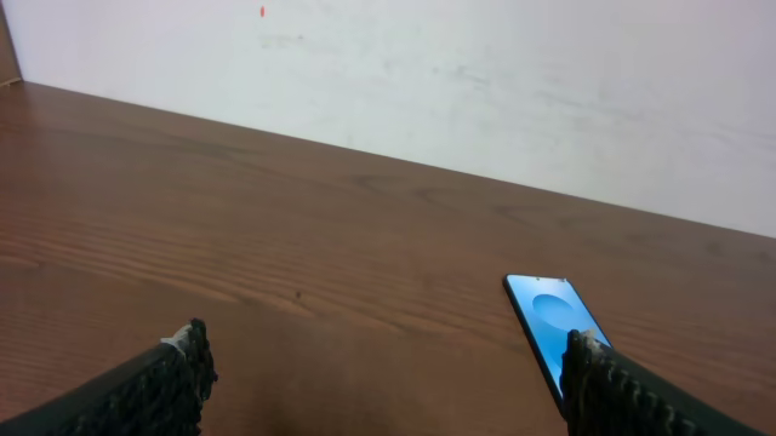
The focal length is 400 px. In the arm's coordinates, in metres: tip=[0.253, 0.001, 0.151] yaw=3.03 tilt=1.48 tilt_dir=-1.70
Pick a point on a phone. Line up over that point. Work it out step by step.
Phone: pixel (552, 316)
Spot straight below the gripper: below the image
Gap right in the image ≈ 0.180 m
Gap up in the image ≈ 0.194 m
Image right, in the arm's axes = (cos(yaw), sin(yaw)) = (cos(3.03), sin(3.03)) = (-0.994, 0.111)
Image up, in the arm's axes = (-sin(yaw), cos(yaw)) = (-0.111, -0.994)
Move = gap right × image right + gap up × image up = 0.180 × (-0.994, 0.111) + 0.194 × (-0.111, -0.994) = (-0.200, -0.173) m
Goal = tip + move = (0.253, 0.001) + (-0.200, -0.173) = (0.053, -0.172) m
Distance to move = √((-0.200)² + (-0.173)²) = 0.264 m
Lined up to begin with (within 0.02 m)? 0.264 ≥ 0.02, so no
